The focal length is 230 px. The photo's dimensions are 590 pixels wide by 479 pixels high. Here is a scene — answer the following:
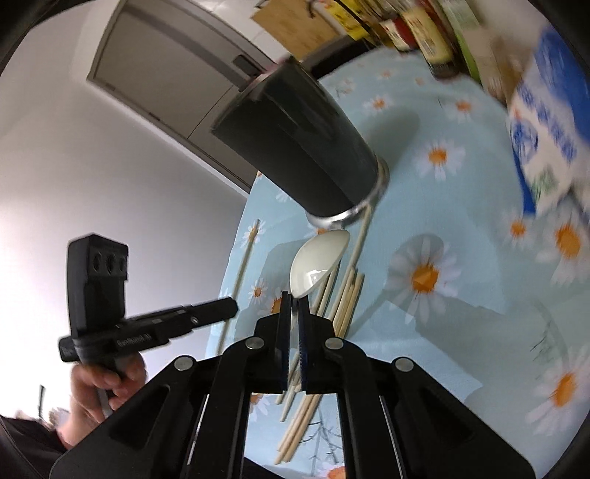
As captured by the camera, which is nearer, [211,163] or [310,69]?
[310,69]

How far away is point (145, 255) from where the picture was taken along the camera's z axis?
1166 millimetres

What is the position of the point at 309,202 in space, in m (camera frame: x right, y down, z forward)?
(0.019, -0.048, 0.253)

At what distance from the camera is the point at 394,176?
0.735 ft

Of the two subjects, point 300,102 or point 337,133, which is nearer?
point 300,102

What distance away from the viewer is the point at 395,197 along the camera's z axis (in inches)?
8.30

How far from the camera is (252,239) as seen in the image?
36.0cm

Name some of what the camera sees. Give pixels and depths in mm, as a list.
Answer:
- white spoon (317,263): 119 mm

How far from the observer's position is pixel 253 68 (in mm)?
943

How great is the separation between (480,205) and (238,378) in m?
0.208

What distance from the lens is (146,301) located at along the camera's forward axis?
3.651 ft

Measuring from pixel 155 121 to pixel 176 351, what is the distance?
1.577m

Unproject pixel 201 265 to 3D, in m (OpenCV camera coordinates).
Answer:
(-0.625, 0.149, 1.470)

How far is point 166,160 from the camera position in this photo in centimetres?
137.6

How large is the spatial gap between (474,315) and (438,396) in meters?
0.105

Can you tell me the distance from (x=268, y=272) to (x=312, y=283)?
0.182 m

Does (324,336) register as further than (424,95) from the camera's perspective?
No

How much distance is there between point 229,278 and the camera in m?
0.351
